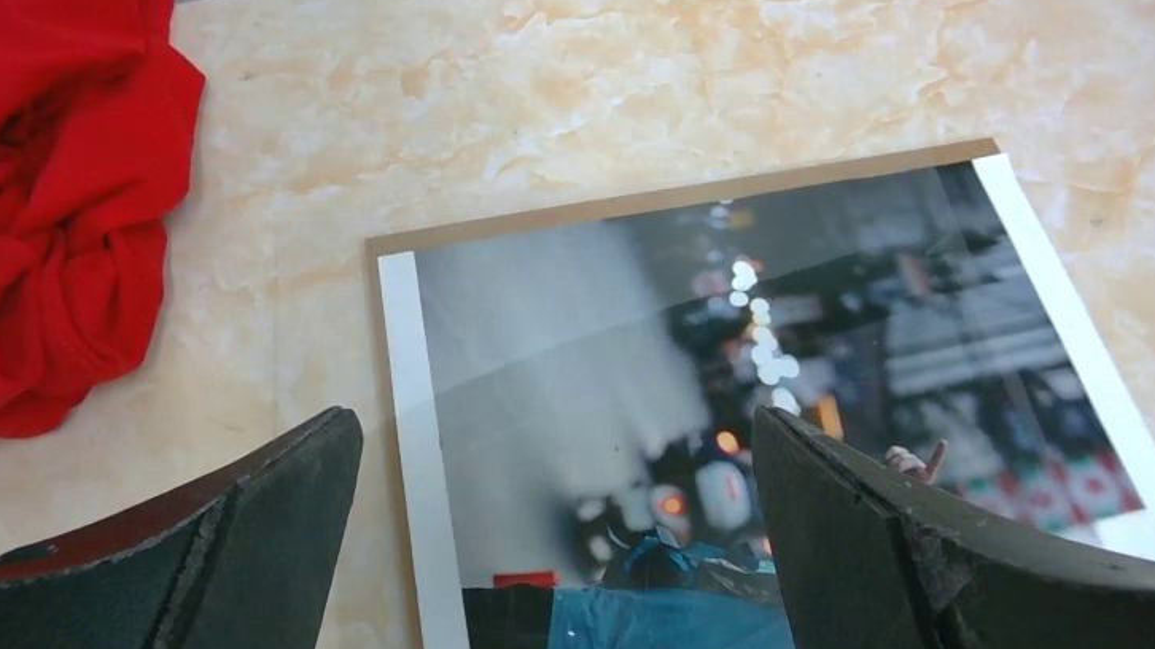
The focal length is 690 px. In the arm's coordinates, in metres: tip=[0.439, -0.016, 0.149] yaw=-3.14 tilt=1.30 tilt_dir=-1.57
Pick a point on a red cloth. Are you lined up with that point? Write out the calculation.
Red cloth: pixel (34, 89)
Going straight down, the gripper lands at: (557, 523)
Offset right in the image ~ -0.213 m
Offset up in the image ~ 0.161 m
Image right, in the arm's axes = (cos(yaw), sin(yaw)) = (cos(-3.14), sin(-3.14)) = (-1.000, -0.002)
Image up, in the arm's axes = (-sin(yaw), cos(yaw)) = (0.002, -1.000)
Move = offset right * image right + offset up * image up = -0.213 * (-1.000, -0.002) + 0.161 * (0.002, -1.000) = (0.213, -0.161) m
Target = tip + move = (0.439, -0.016) + (0.213, -0.161) = (0.652, -0.177) m
Distance to move = sqrt(0.213**2 + (-0.161)**2) = 0.267 m
Lined up (within 0.02 m)? 0.267 >= 0.02, so no
